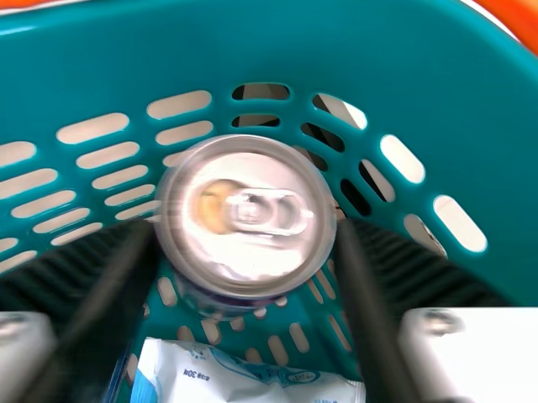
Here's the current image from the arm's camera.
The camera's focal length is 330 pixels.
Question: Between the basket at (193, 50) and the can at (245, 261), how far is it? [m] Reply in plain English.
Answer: Close to 0.073 m.

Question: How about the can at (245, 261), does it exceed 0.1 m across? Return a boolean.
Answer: false

